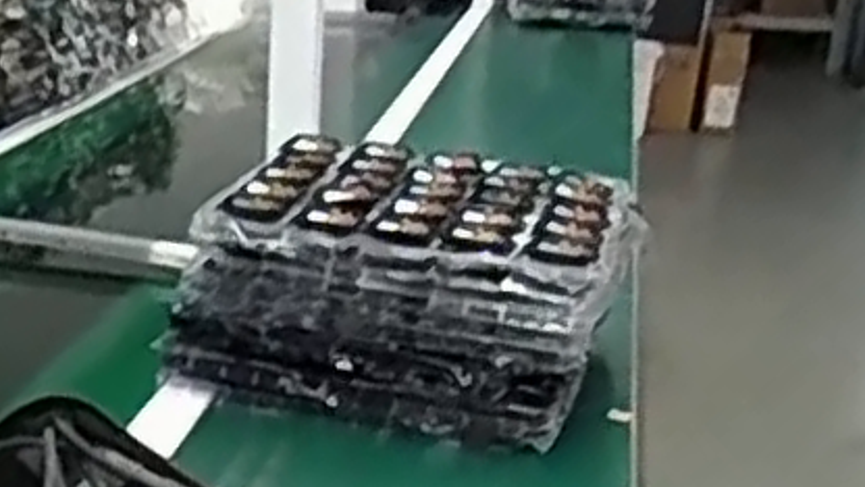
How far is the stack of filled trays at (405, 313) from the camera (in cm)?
106.5
